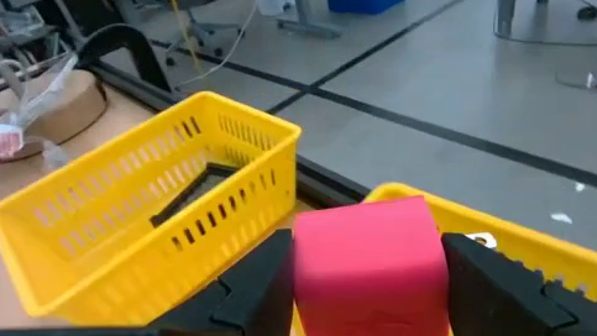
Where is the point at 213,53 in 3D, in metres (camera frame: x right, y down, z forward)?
(-0.636, -0.860, 3.079)

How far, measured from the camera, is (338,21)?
10.239ft

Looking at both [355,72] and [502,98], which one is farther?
[355,72]

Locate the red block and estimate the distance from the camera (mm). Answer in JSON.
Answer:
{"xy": [371, 271], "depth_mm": 96}

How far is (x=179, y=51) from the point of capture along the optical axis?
129.02 inches

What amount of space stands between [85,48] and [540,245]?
55.8 cm

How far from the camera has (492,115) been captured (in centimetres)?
174.5

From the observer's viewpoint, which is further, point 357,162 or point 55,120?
point 357,162

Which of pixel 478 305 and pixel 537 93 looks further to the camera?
pixel 537 93

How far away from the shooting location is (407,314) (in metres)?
0.099

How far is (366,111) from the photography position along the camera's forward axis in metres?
1.997

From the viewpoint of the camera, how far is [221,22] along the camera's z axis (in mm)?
3506

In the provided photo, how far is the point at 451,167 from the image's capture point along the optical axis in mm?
1535

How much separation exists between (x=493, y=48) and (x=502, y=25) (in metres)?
0.191

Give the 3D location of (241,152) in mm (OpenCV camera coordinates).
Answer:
(-40, -11, 288)

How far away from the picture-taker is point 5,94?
47.0 centimetres

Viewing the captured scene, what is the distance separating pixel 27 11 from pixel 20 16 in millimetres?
36

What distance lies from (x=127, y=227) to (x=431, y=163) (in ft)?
4.786
